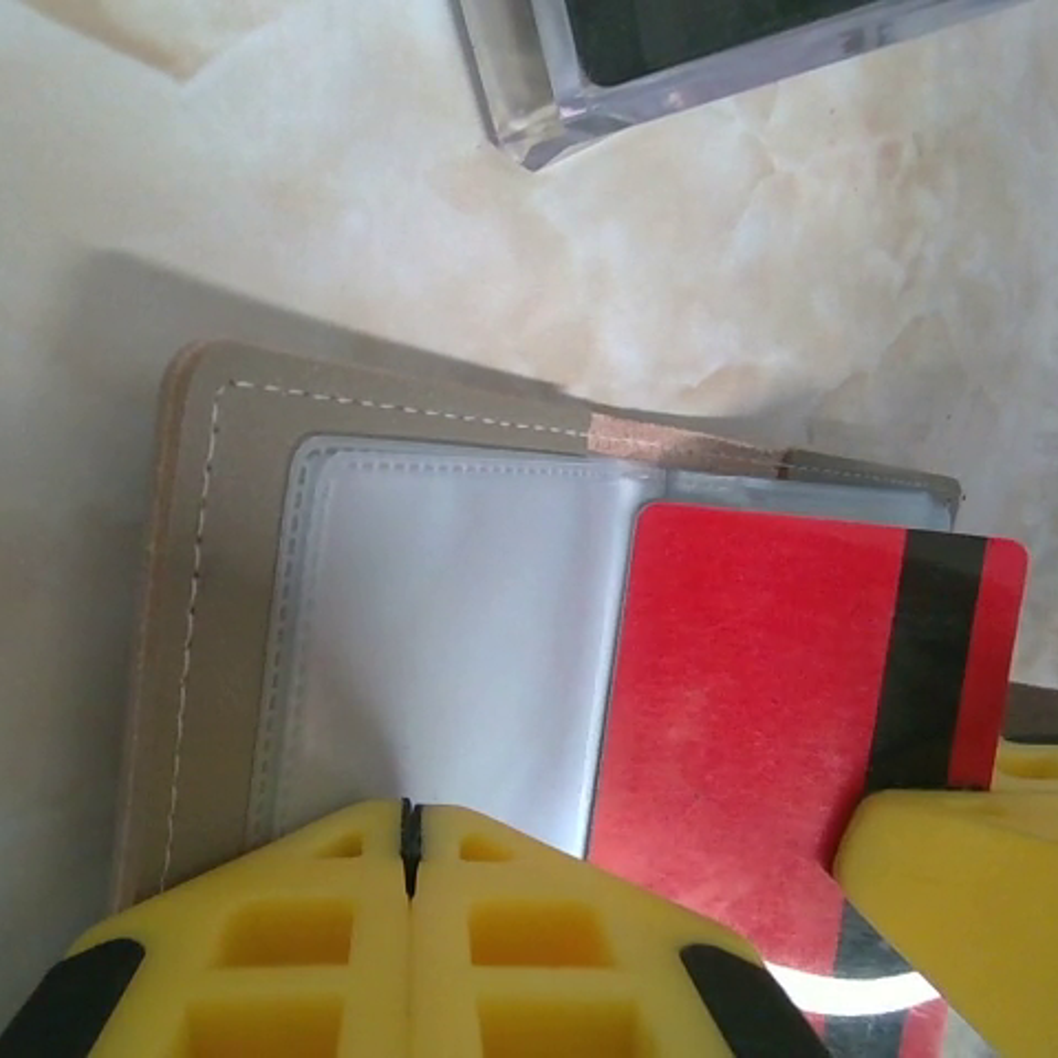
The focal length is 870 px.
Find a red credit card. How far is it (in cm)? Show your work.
Location: (807, 662)
Edge pixels: (607, 717), (991, 773)
Size in pixels = sqrt((991 - 607)^2 + (773 - 717)^2) = 388 px
Actual size ≈ 5.4 cm
Distance from the camera = focal length * actual size / size in pixels = 870 * 5.4 / 388 = 12.1 cm
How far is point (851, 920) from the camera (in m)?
0.122
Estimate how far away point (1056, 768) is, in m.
0.129
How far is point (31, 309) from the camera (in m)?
0.070
